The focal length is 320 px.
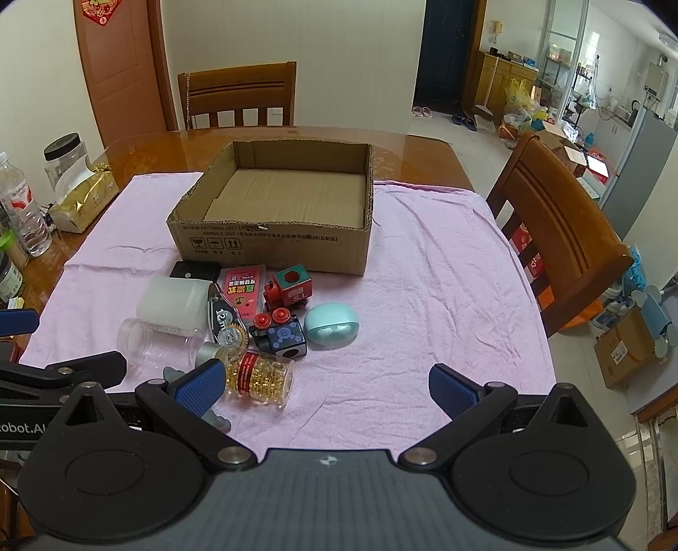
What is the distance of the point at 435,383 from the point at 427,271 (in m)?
0.309

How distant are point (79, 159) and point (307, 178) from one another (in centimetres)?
51.4

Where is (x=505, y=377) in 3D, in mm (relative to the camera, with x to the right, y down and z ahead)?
(204, 100, 317)

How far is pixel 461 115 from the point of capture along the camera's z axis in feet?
10.209

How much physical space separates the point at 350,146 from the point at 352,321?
33.1 centimetres

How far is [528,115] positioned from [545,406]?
12.771ft

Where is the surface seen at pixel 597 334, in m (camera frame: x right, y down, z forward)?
(1.435, 0.231, 1.224)

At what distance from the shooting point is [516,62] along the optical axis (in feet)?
8.032

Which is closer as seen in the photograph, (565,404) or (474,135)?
(565,404)

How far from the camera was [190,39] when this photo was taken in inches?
59.95

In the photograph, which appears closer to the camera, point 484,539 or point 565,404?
point 484,539

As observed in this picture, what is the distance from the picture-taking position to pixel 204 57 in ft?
5.440

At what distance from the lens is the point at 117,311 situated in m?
0.357

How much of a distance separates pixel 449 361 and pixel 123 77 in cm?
227.1

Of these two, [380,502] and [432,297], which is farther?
[432,297]

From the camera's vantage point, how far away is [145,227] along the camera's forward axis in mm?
465

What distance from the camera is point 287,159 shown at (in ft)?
1.768

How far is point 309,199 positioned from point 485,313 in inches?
12.36

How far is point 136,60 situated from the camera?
1366mm

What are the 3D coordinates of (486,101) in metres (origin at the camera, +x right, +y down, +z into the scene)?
(1.867, -2.259, 2.916)

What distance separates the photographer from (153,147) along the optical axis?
2.216 feet

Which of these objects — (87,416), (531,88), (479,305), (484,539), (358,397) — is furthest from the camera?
(531,88)

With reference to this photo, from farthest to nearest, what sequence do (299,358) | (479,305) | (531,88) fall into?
(531,88)
(479,305)
(299,358)
